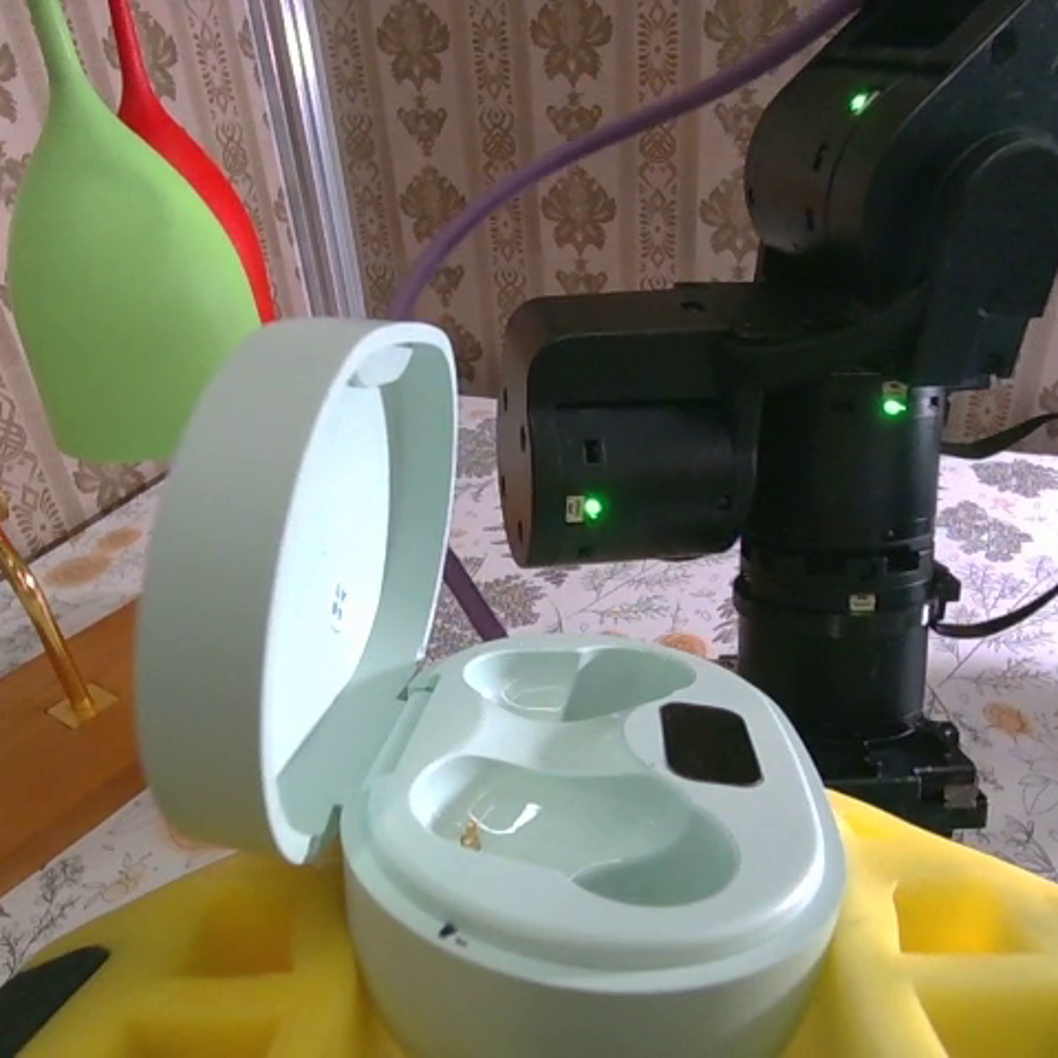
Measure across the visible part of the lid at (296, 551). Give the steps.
Real size ≈ 4.5 cm
Opposite edges: (238, 847), (343, 320)
Size in pixels = √((343 − 238)² + (847 − 320)²) = 537 px
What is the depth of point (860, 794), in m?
0.222
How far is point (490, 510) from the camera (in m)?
0.614
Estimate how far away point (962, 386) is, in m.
0.207
